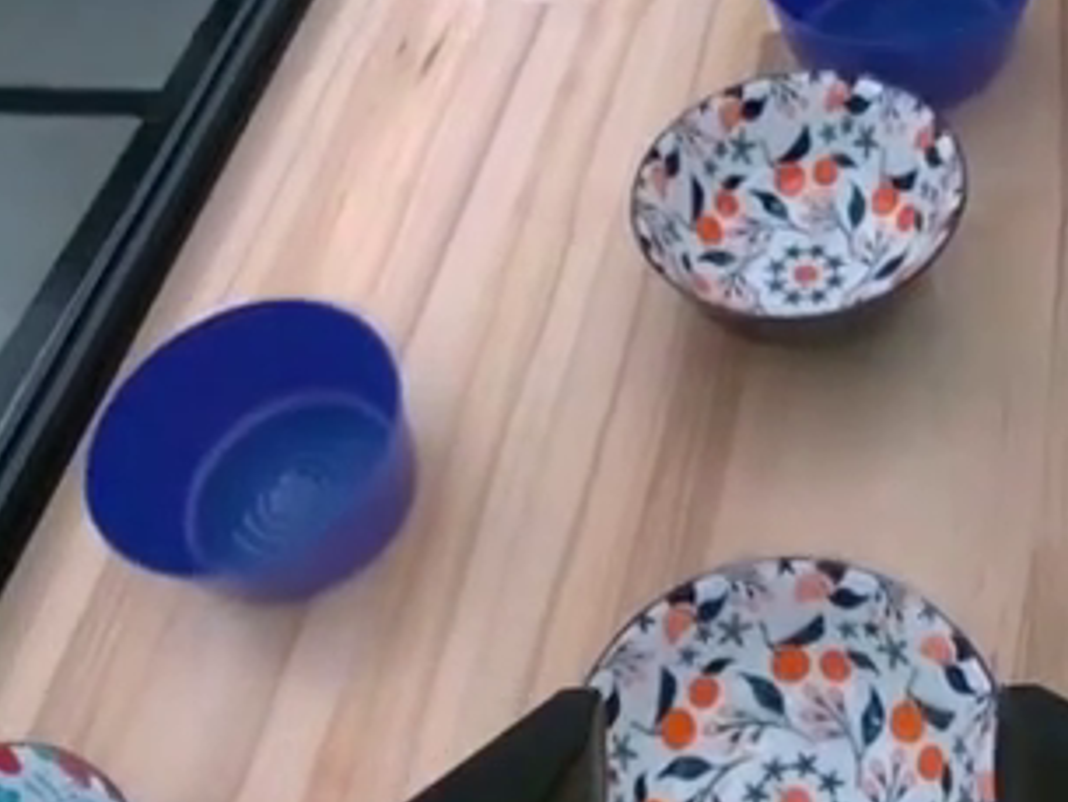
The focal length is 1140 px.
Q1. Is the pixel column number of the patterned bowl at x=803, y=183 higher than that of the image's centre column?
A1. Yes

Q2. If an object at the centre and the blue bowl at x=250, y=485 were listed from right to left, would the blue bowl at x=250, y=485 be listed after or before the centre object?
A2. After

